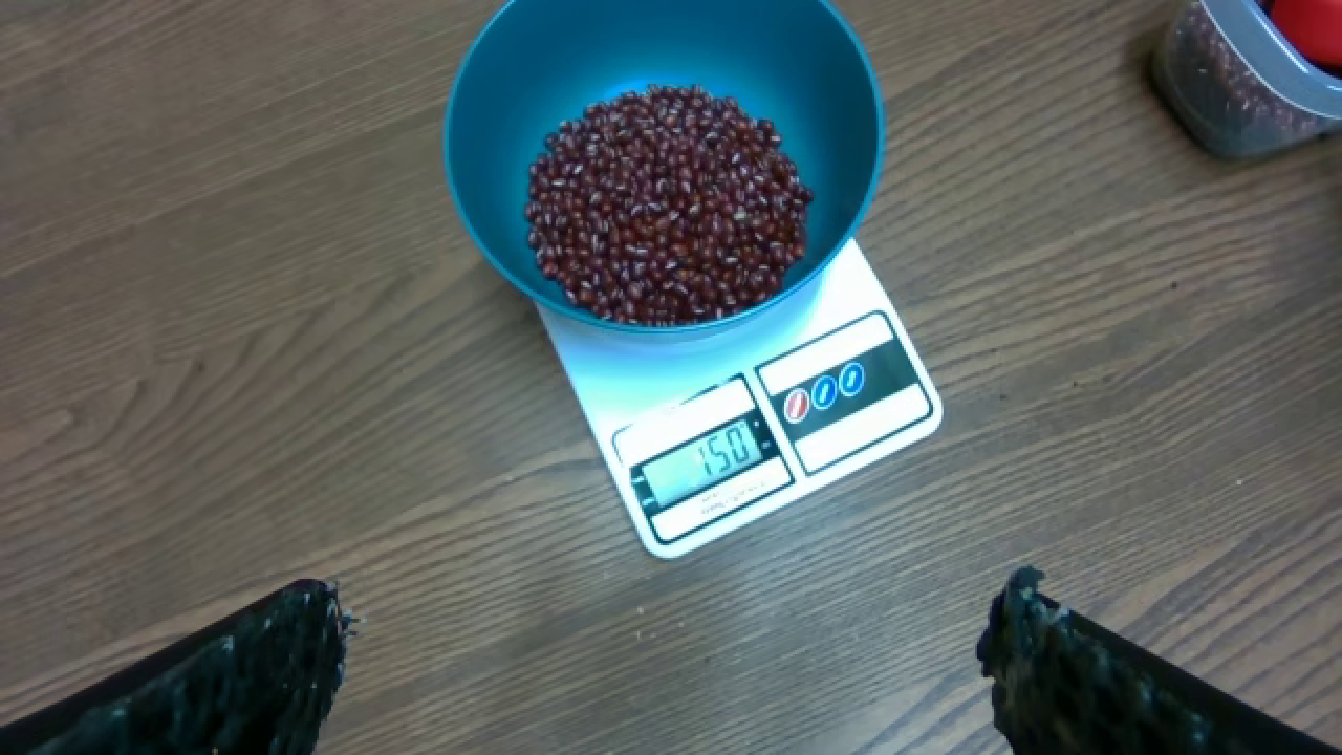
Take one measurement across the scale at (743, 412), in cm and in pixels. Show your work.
Physical span ≈ 15.3 cm
Edges: (596, 438), (892, 304)
Span in pixels = √((892 - 596)² + (438 - 304)²) = 325 px
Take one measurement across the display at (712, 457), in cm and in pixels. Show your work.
Physical span ≈ 5.2 cm
Edges: (653, 487), (754, 437)
Span in pixels = √((754 - 653)² + (487 - 437)²) = 113 px
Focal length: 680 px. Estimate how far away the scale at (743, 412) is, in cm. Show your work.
Distance from the camera = focal length · physical span / span in pixels = 680 · 15.3 / 325 = 32.0 cm
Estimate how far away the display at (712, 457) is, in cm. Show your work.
Distance from the camera = focal length · physical span / span in pixels = 680 · 5.2 / 113 = 31.3 cm
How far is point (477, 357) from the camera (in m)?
0.345
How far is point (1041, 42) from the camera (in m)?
0.379
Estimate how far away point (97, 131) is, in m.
0.387
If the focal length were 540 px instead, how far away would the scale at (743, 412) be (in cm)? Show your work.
Distance from the camera = focal length · physical span / span in pixels = 540 · 15.3 / 325 = 25.4 cm
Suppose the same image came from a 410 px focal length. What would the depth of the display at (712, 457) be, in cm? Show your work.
Distance from the camera = focal length · physical span / span in pixels = 410 · 5.2 / 113 = 18.9 cm
